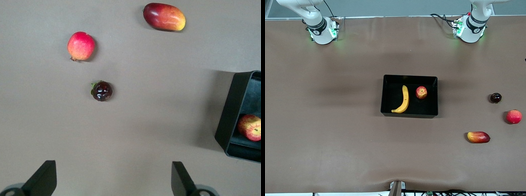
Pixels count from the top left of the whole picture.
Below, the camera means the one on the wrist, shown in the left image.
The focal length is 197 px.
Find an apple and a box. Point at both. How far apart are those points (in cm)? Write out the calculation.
Apple: pixel (252, 128), depth ≈ 55.7 cm
Box: pixel (230, 112), depth ≈ 56.2 cm
Difference across the image ≈ 7.5 cm
Depth difference = 56.2 − 55.7 = 0.5 cm
Total distance = √(difference across the image² + depth difference²) = √(7.5² + 0.5²) = 7.5 cm
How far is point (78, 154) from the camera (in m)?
0.66
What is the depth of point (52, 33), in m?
0.59
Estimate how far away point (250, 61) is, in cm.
58.6
